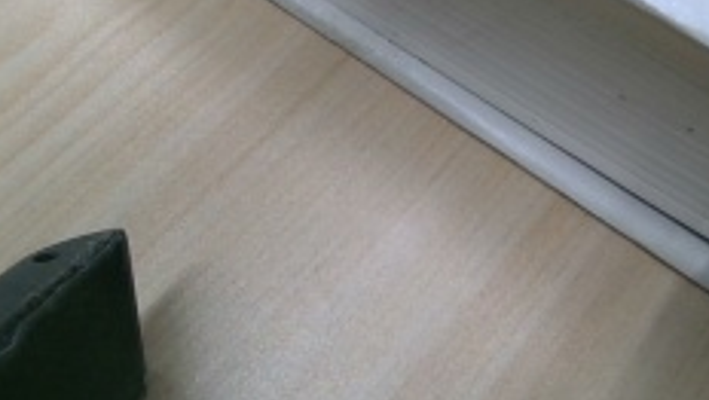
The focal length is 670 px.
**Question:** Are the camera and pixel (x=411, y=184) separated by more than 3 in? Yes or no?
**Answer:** Yes.

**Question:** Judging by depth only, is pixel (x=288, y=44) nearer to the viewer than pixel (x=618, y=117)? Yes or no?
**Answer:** No.

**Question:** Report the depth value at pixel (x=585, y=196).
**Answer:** 4.1 in.

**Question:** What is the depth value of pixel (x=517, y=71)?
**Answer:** 4.0 in.

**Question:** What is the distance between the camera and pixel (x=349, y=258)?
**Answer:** 4.1 in.

